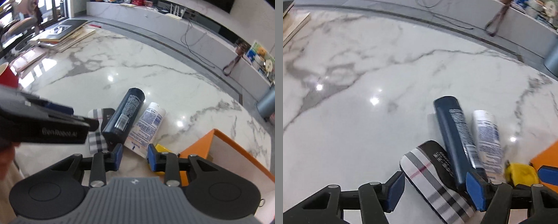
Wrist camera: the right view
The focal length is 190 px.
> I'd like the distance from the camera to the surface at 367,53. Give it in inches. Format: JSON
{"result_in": 13.6}
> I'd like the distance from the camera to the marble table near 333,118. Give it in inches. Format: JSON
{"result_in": 9.8}
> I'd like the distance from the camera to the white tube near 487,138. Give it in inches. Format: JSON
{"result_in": 9.7}
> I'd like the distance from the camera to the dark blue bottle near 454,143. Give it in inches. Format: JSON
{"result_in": 8.6}
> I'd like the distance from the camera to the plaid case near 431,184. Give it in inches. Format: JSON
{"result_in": 7.8}
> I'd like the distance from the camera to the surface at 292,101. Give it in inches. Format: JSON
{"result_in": 9.8}
